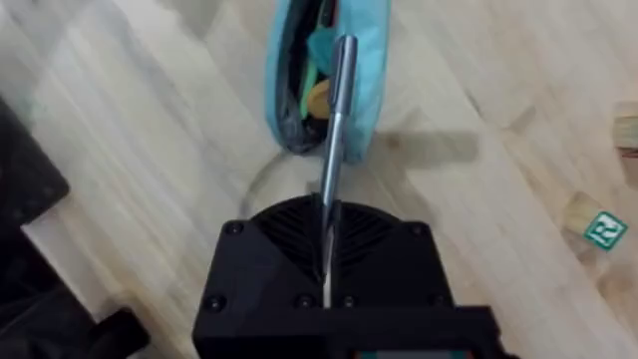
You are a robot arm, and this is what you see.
### 0.04 metres of clearance, enough for the small label near (605,230)?
Yes.

### what is distance of the small label near (605,230) to the camera
A rough figure will do.
0.33 metres.

